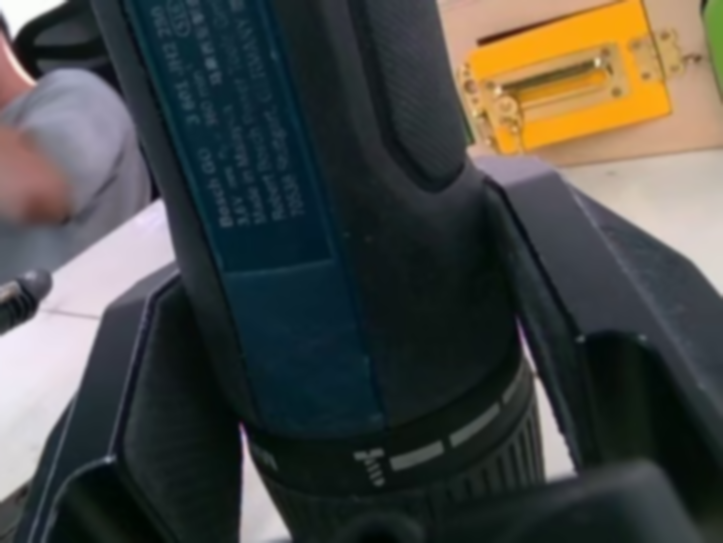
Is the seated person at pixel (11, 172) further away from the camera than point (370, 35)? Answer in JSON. {"answer": true}
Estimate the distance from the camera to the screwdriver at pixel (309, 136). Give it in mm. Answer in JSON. {"answer_mm": 64}
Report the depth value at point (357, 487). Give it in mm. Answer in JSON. {"answer_mm": 81}
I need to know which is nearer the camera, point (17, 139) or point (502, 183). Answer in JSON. {"answer": "point (502, 183)"}
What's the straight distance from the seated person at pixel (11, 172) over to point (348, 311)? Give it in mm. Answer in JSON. {"answer_mm": 884}
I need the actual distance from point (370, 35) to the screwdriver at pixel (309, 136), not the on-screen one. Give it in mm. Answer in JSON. {"answer_mm": 11}
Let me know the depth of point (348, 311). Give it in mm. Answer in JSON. {"answer_mm": 71}
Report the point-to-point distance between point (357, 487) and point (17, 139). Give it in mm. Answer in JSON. {"answer_mm": 896}
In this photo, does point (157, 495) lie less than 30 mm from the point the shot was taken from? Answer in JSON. {"answer": false}
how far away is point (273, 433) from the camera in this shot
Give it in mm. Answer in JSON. {"answer_mm": 80}
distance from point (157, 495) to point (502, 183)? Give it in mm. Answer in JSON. {"answer_mm": 48}
